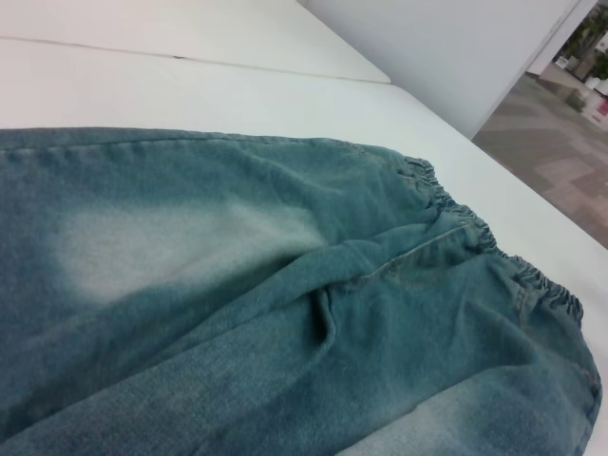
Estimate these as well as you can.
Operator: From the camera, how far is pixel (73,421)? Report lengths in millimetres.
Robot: Around 205 mm.
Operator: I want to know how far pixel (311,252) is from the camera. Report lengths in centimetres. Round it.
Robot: Around 36 cm.
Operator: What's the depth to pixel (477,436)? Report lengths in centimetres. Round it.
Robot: Around 32 cm.
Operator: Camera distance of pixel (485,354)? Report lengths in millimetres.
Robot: Around 397 mm.
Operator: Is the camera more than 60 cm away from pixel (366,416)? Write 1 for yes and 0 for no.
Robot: 0
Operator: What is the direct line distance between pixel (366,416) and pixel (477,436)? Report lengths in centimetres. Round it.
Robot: Around 7 cm.
